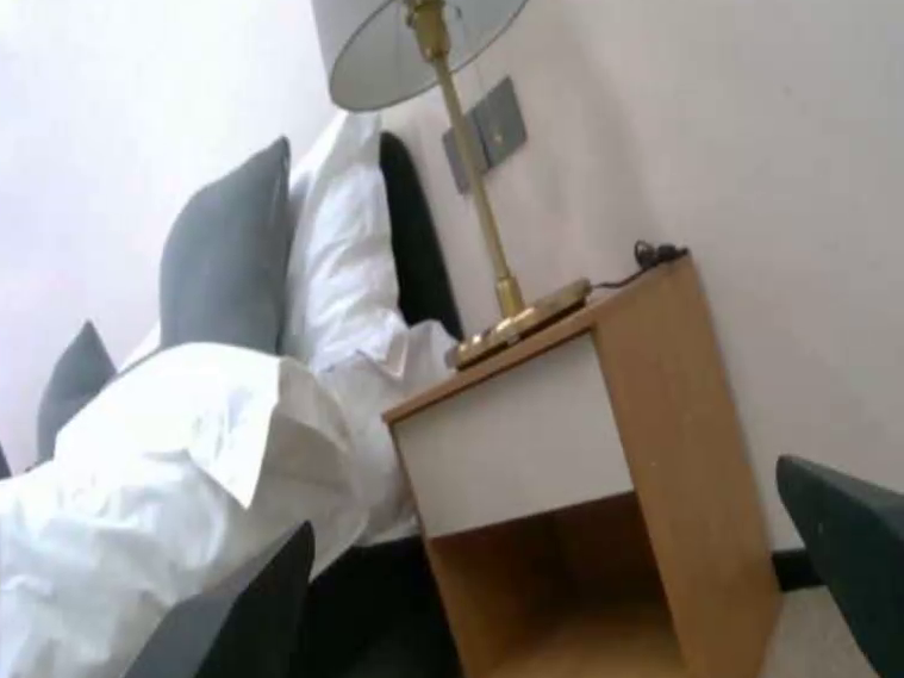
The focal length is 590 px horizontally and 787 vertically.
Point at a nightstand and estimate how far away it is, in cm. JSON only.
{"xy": [579, 474], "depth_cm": 68.9}
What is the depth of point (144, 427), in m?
0.72
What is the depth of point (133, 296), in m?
2.03
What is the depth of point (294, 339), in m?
1.05
